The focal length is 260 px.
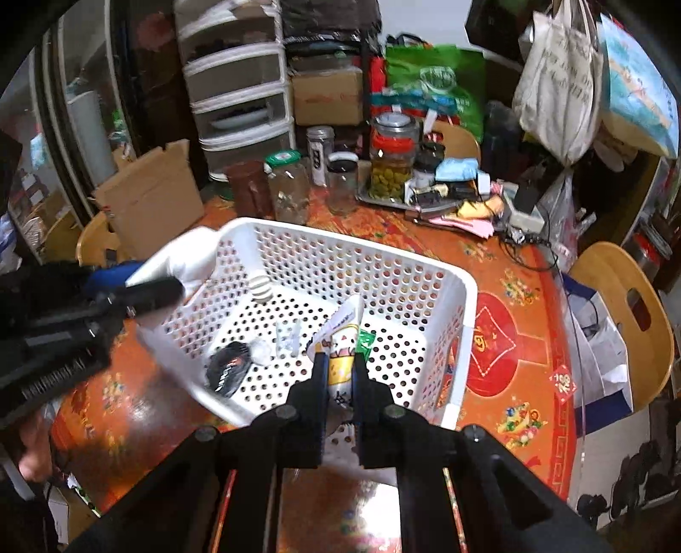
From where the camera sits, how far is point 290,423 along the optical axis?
7.3 centimetres

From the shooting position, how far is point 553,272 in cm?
40.2

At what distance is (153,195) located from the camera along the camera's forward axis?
0.418 metres

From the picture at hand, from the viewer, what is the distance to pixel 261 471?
2.00 inches

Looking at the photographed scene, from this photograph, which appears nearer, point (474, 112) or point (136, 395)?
point (136, 395)

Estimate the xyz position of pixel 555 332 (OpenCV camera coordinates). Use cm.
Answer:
(36.1, 6.6, 31.8)

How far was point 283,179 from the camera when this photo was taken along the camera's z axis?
0.436 m

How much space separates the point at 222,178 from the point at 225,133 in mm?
118

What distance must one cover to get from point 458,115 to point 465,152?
0.147 m

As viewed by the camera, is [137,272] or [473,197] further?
[473,197]

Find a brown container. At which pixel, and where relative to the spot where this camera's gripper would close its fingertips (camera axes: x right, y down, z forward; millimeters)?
(251, 189), offset (-167, -234, 330)

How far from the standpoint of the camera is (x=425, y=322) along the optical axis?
0.317 meters

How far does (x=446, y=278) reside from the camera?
254 millimetres

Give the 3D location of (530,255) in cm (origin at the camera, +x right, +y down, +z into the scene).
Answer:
(40.0, -7.5, 43.1)

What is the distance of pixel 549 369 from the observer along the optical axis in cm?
28.1

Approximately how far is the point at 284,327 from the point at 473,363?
259 mm

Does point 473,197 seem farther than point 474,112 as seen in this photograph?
No

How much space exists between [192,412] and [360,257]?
0.293 metres
